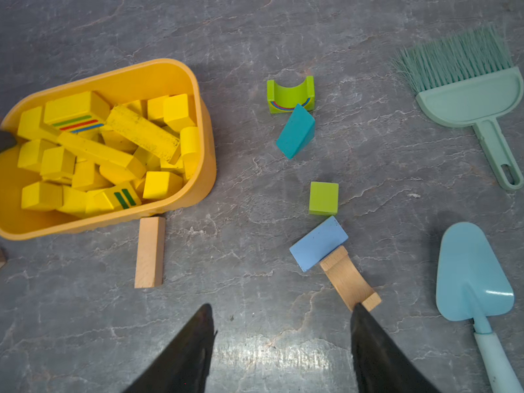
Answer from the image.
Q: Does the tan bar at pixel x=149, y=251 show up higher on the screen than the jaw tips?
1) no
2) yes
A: 2) yes
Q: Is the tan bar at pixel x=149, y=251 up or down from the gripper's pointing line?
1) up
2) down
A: 2) down
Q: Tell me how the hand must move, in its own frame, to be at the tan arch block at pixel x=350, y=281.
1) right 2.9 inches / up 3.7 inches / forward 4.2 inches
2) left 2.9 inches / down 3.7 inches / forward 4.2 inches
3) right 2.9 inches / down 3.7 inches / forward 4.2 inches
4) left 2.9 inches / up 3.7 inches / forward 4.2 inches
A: 3) right 2.9 inches / down 3.7 inches / forward 4.2 inches
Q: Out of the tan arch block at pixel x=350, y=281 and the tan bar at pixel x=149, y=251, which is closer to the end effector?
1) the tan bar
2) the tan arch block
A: 2) the tan arch block
